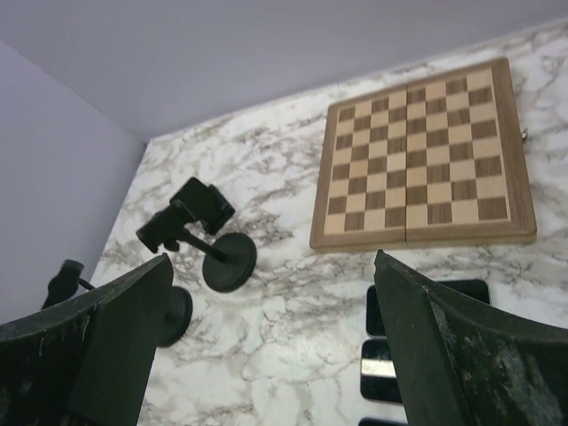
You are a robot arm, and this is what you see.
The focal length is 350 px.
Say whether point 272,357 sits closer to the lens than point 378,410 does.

no

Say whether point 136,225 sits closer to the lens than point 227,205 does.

no

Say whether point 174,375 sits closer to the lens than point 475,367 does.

no

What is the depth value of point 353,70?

The distance between the lens and point 353,70 is 0.686 m.

